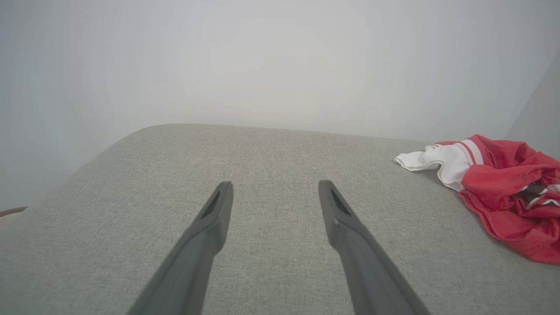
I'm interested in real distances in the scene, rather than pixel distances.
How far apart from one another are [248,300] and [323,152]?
9.70 inches

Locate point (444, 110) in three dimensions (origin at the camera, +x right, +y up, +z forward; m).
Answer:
(0.445, 0.113, 0.563)

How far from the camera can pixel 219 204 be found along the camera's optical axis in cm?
8.5

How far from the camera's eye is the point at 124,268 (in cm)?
19.1

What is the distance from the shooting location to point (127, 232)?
223 mm

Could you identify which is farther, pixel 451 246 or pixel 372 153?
pixel 372 153

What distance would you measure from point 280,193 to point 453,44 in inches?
21.76

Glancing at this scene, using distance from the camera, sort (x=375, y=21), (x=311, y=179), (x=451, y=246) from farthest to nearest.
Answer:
(x=375, y=21) → (x=311, y=179) → (x=451, y=246)

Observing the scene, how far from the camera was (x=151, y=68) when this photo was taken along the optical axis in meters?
0.521

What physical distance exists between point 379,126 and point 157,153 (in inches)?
21.19

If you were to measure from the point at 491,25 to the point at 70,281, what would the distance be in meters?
0.841

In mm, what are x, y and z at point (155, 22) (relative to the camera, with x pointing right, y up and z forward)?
(-272, 287, 465)

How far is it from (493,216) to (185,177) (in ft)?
1.249

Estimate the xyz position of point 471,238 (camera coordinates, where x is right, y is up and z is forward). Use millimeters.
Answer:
(207, -93, 222)

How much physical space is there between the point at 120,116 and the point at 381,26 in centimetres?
70.6

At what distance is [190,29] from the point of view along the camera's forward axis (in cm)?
46.8

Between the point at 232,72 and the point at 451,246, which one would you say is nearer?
the point at 451,246

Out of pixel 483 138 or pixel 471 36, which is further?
pixel 471 36

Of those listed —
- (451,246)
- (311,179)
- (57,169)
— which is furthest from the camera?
(57,169)

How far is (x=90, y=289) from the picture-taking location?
0.576 feet

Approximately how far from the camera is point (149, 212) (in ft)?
0.801

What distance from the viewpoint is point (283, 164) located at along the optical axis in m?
0.325

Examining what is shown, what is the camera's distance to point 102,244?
0.210 meters
